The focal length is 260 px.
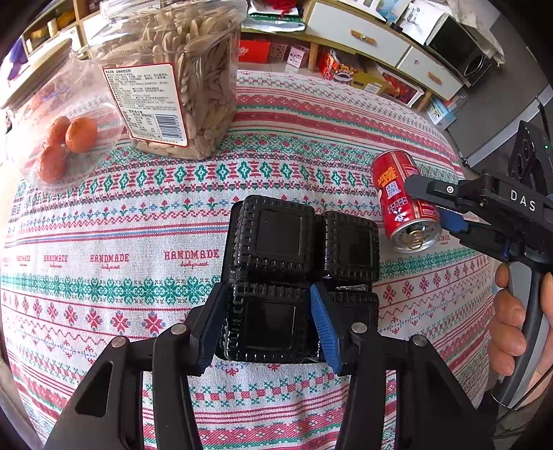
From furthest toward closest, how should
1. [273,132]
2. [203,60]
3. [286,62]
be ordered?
1. [286,62]
2. [273,132]
3. [203,60]

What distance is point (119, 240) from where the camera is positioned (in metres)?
0.136

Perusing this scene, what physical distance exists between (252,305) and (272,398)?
8.8cm

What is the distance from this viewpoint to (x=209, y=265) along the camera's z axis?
0.144m

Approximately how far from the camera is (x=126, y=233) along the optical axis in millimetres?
139

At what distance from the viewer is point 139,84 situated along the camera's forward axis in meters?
0.088

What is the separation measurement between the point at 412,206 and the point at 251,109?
0.177m

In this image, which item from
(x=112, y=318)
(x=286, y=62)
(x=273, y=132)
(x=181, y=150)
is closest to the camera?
(x=112, y=318)

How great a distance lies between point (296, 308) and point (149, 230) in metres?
0.120

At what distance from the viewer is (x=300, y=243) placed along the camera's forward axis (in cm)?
11.2

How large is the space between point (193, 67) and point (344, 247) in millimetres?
135

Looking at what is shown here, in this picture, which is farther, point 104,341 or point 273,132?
point 273,132

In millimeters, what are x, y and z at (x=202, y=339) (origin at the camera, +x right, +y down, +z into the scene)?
(-23, 36, 64)

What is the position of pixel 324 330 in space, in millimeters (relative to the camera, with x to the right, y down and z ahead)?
(21, 37, 74)

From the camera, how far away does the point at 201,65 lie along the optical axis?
95 millimetres

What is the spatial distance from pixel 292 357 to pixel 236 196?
121mm

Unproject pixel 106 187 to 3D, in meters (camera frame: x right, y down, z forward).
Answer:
(-0.145, -0.041, 0.145)

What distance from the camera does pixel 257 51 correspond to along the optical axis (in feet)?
2.228

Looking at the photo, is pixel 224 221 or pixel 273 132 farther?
pixel 273 132

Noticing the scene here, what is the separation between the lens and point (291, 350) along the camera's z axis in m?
0.090

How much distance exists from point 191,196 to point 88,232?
0.329 feet

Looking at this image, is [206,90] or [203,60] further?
[206,90]

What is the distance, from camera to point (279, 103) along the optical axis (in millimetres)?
205
